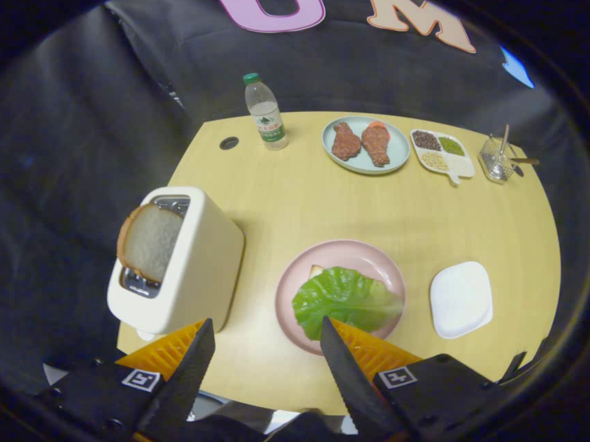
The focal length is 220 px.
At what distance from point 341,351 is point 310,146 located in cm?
52.2

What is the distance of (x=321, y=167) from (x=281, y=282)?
29.8cm

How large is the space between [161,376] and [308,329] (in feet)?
0.911

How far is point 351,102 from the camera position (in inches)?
25.25

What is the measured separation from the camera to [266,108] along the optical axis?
0.417 meters

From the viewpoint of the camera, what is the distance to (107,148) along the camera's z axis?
1.567 feet

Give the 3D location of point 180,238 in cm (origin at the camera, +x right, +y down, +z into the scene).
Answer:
(-12.3, 2.0, 22.1)

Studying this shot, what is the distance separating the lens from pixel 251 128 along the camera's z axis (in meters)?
0.608

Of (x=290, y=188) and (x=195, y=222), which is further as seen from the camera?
(x=290, y=188)

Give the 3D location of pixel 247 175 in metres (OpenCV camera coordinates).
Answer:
(-0.107, -0.122, 0.502)

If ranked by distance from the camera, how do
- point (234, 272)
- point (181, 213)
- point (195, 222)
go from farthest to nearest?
1. point (234, 272)
2. point (181, 213)
3. point (195, 222)

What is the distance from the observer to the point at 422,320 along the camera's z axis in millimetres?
298

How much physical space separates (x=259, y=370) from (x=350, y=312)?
18.4cm

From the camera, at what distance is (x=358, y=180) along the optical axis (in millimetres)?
460

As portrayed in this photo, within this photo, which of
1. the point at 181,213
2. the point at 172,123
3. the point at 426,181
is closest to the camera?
the point at 181,213

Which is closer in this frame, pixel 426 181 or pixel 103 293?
pixel 426 181

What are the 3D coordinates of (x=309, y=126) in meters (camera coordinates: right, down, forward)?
(0.045, -0.302, 0.578)

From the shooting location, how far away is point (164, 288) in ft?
0.641

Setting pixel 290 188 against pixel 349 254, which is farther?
pixel 290 188

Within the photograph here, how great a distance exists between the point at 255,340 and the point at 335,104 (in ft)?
2.580

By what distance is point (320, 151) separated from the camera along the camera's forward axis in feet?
1.703

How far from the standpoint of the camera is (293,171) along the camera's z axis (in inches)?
19.36

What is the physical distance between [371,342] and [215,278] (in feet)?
0.781
